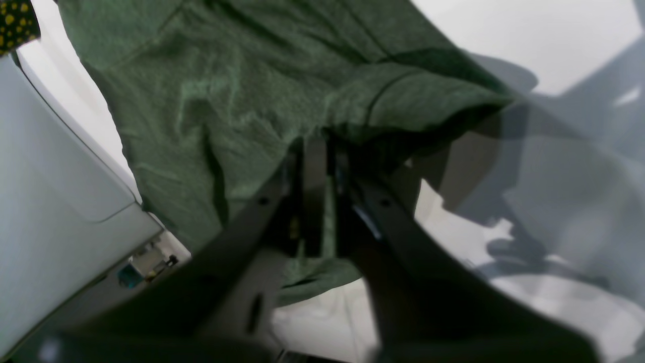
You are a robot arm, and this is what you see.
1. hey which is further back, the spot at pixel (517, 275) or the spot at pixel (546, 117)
the spot at pixel (517, 275)
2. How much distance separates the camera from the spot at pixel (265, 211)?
7.8 centimetres
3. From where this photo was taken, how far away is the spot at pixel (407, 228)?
7.1 centimetres
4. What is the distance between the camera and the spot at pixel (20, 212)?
54.1 centimetres
